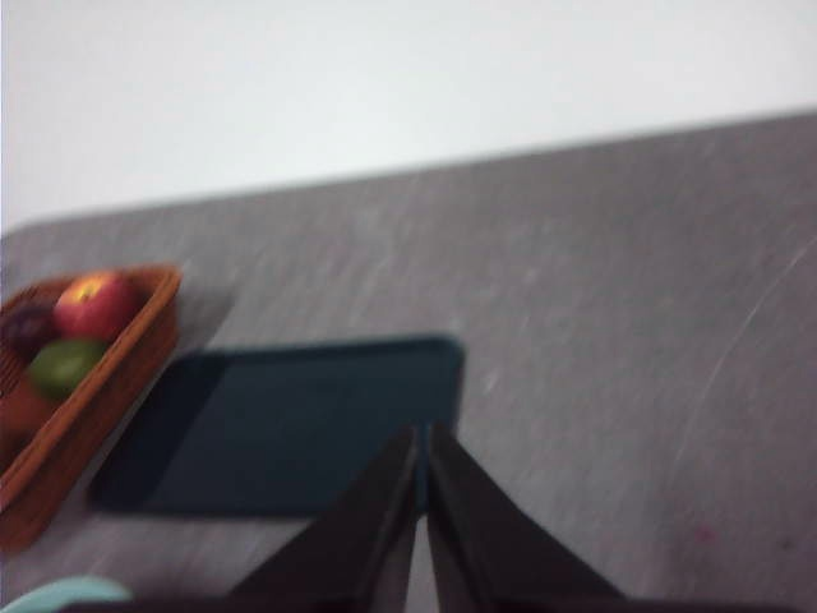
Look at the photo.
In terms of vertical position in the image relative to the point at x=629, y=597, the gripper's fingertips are further up.
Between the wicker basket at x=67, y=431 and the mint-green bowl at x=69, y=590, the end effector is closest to the mint-green bowl.
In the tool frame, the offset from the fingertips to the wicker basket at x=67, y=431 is 9.9 inches left, 6.4 inches down and 9.9 inches forward.
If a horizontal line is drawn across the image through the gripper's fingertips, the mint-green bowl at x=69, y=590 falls below it.
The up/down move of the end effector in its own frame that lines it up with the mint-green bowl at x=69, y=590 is 7.2 inches down.
